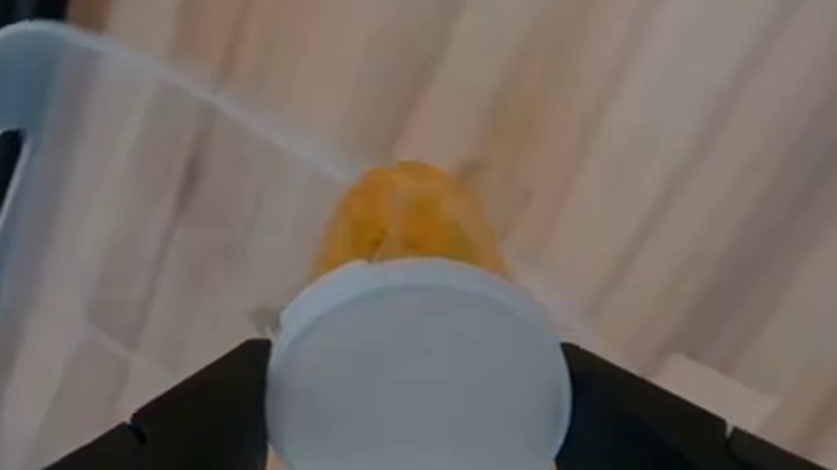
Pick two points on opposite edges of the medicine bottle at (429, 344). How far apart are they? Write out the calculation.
True size ~ 4.1 cm
Opposite edges: (272, 439), (523, 289)
Size in pixels = sqrt((523 - 272)**2 + (439 - 289)**2) = 292 px
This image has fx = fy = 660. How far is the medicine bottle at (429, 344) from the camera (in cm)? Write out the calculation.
Depth = focal length * true size / size in pixels = 660 * 4.1 / 292 = 9.3 cm
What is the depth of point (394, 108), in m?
0.226
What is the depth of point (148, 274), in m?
0.261
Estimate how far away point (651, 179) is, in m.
0.218
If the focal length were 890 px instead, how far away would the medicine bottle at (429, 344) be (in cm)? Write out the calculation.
Depth = focal length * true size / size in pixels = 890 * 4.1 / 292 = 12.5 cm
